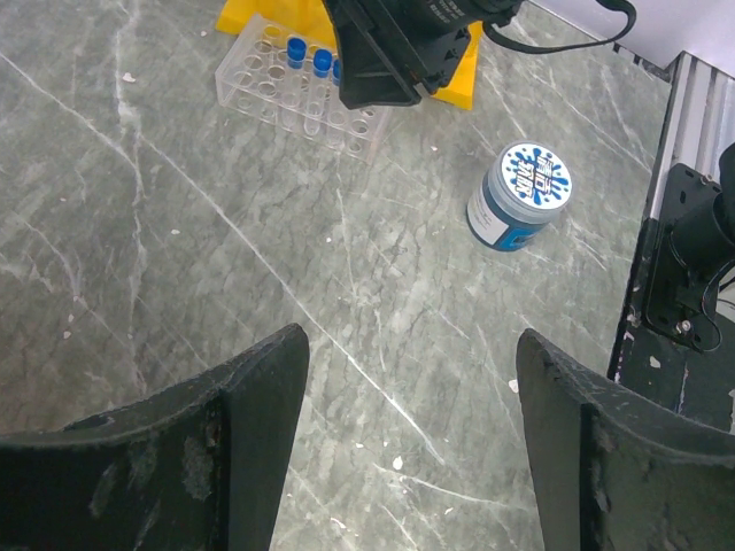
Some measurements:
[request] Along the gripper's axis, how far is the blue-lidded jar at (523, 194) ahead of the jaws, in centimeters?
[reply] 19.7
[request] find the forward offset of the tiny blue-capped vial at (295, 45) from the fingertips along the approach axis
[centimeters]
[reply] 26.0
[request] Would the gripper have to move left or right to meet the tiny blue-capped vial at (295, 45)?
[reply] left
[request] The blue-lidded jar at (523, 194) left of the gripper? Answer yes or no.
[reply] no
